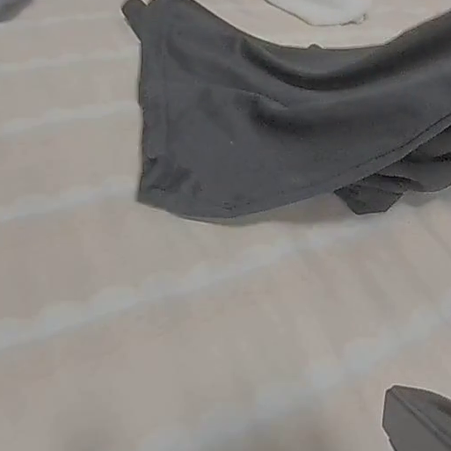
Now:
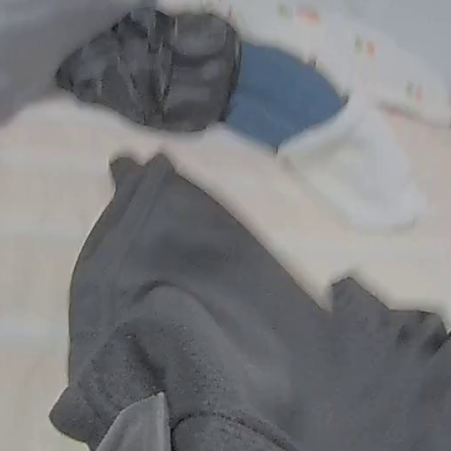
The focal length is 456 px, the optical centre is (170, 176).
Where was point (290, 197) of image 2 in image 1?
[261, 11]
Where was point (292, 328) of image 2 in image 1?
[276, 79]
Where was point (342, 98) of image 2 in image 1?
out of view
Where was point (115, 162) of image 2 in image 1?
[125, 8]
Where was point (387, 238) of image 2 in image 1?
[344, 31]
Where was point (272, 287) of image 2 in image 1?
[258, 57]
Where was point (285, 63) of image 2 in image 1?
out of view
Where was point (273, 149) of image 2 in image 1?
out of view
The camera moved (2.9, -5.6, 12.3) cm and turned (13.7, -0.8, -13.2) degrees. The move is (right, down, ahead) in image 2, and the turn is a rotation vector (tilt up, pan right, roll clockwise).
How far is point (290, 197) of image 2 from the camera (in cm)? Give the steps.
Match in image 1: (261, 11)
Lens distortion: too large to triangulate
Depth by eye ≈ 41.1 cm
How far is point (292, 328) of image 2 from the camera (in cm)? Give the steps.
Match in image 1: (276, 79)
Lens distortion: too large to triangulate
Depth by eye ≈ 24.4 cm
